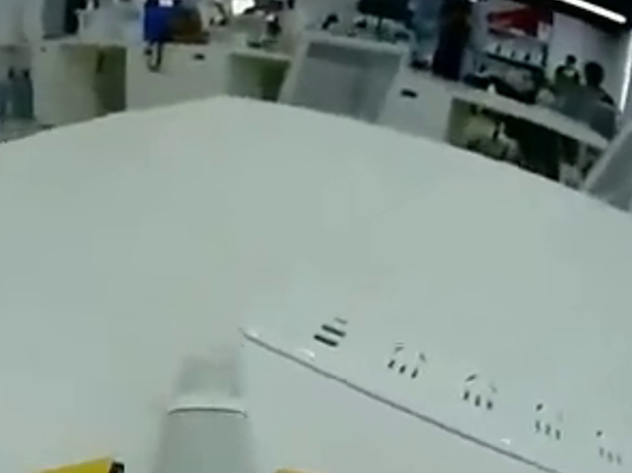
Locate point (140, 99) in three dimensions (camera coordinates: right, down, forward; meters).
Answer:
(-1.061, -0.880, 2.597)

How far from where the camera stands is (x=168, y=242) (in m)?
0.297

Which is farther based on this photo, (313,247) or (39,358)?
(313,247)

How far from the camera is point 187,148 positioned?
503 mm

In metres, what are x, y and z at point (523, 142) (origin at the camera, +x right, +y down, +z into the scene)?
(1.217, -0.537, 2.382)

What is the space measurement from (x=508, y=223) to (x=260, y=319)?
32.1cm

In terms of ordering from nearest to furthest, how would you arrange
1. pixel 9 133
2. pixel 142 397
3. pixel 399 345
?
pixel 142 397 < pixel 399 345 < pixel 9 133

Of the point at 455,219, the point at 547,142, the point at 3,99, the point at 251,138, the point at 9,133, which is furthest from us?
the point at 3,99

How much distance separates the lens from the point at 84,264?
0.255m

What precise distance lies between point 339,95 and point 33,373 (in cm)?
153.2

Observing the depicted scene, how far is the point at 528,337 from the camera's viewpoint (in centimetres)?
26.7

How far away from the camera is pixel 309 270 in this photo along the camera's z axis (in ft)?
0.962

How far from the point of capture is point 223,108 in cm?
74.9

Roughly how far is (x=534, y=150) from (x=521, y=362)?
8.149 ft

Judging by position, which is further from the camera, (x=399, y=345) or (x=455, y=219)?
(x=455, y=219)

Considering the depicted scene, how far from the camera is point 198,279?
26.3 cm

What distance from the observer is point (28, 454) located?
0.131 meters

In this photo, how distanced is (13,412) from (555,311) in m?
0.341

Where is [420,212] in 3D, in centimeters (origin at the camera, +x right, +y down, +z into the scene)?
(10.1, -2.3, 42.6)

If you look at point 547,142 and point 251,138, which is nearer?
point 251,138

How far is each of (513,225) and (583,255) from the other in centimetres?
8.6

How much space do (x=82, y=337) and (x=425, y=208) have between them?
335mm

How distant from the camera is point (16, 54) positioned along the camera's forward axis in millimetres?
3054
